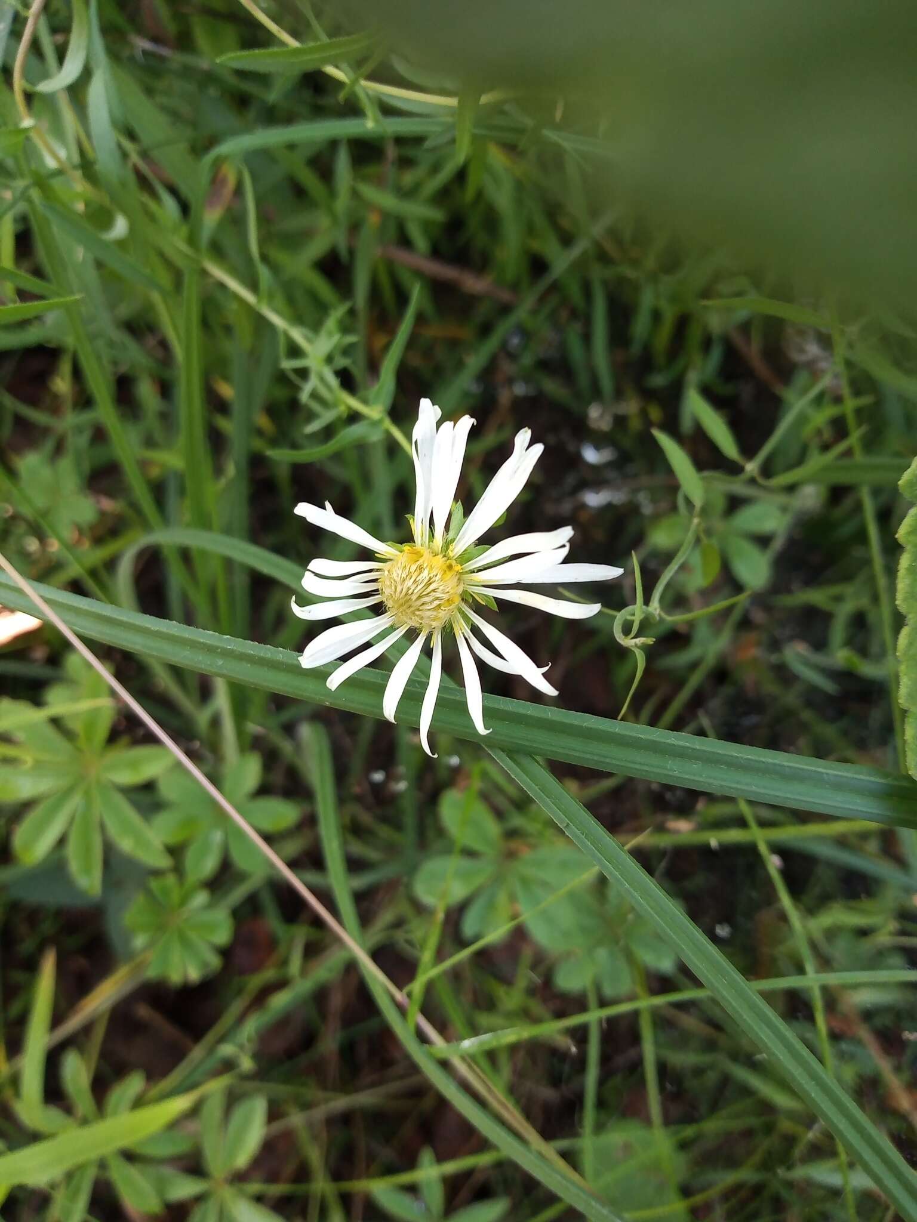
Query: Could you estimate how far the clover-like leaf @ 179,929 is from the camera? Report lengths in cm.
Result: 16.3 cm
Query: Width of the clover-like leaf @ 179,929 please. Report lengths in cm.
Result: 1.7 cm
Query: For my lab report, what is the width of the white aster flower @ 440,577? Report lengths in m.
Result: 0.034 m
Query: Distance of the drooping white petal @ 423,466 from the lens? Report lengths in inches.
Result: 4.2 in
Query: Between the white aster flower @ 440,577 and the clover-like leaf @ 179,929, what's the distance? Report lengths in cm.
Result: 8.6 cm
